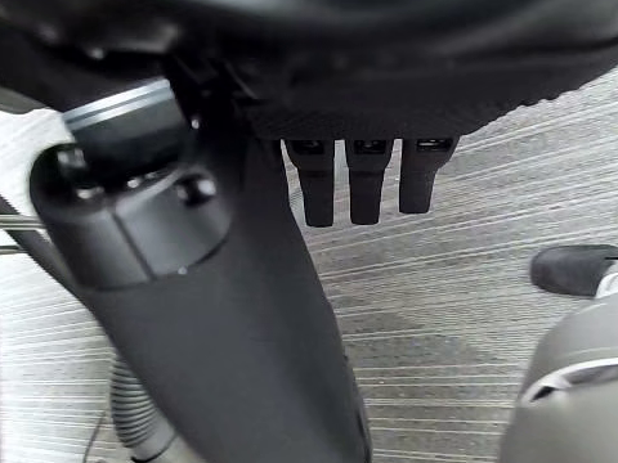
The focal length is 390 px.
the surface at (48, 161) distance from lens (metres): 0.056
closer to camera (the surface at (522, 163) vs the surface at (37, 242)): surface at (37, 242)
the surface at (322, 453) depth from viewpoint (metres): 0.081
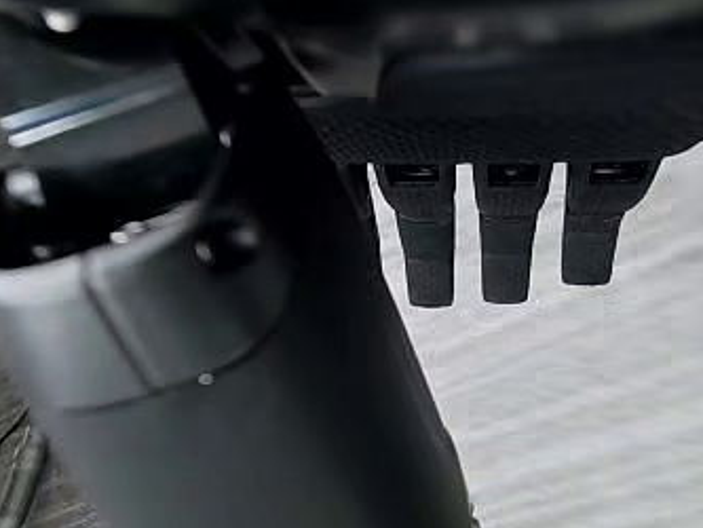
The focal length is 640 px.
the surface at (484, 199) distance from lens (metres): 0.133
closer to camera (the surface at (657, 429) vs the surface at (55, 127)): surface at (55, 127)
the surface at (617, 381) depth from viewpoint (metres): 0.573
